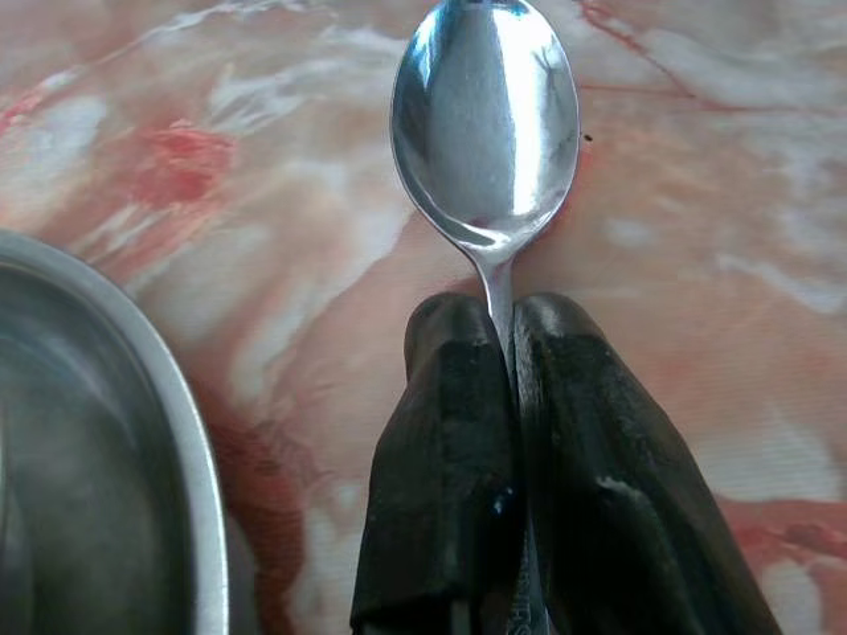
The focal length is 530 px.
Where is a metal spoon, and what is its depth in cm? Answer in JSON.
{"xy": [486, 125], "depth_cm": 12.1}
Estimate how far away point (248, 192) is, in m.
0.165
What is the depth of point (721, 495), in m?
0.106
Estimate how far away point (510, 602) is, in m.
0.065
